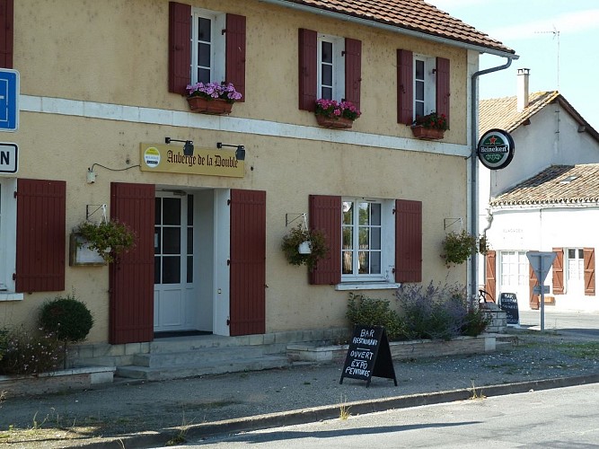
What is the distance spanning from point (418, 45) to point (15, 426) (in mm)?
11239

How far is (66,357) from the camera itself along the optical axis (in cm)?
1264

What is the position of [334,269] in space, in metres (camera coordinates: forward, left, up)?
(16.30, -0.60, -0.77)

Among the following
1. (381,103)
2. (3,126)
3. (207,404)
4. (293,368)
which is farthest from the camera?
(381,103)

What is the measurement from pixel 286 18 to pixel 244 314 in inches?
193

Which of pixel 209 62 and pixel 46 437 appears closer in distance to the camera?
pixel 46 437

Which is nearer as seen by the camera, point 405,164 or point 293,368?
point 293,368

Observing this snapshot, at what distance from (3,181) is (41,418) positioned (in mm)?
3765

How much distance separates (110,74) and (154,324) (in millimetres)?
3917

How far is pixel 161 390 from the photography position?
12109mm

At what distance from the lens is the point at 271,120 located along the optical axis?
15422mm

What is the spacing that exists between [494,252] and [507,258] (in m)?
0.51

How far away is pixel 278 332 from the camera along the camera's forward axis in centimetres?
1548

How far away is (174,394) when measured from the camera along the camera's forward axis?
11.7 metres

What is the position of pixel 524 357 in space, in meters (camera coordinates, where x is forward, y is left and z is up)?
(16.30, -3.83, -2.27)

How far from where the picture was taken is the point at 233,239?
14.9 meters

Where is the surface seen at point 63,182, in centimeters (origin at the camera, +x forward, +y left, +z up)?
(1277, 316, 56)

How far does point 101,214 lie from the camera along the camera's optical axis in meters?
13.2

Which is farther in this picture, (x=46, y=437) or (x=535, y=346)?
(x=535, y=346)

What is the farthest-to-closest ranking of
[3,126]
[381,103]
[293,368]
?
[381,103], [293,368], [3,126]

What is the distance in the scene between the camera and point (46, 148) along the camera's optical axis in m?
12.7

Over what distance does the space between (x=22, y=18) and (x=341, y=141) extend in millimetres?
6073

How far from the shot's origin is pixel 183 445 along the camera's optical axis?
9.05 m
